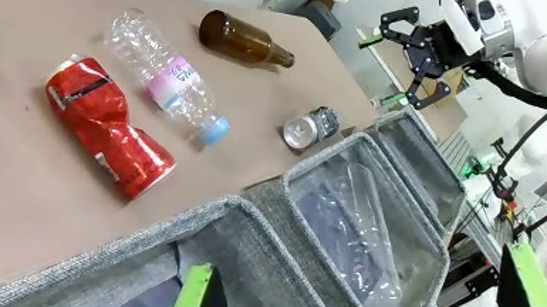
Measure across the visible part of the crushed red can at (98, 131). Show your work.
Real size ≈ 5.0 cm
Endpoints: (82, 146), (127, 108)
Size in pixels = √((127 - 82)² + (146 - 108)²) = 59 px
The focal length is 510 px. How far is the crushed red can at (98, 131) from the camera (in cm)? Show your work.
Distance = focal length · real size / size in pixels = 510 · 5.0 / 59 = 43.2 cm
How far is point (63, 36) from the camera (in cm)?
47.7
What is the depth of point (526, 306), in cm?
11.0
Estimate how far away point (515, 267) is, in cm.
12.5
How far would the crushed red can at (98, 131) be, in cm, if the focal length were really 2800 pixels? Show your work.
Distance = focal length · real size / size in pixels = 2800 · 5.0 / 59 = 237.3 cm
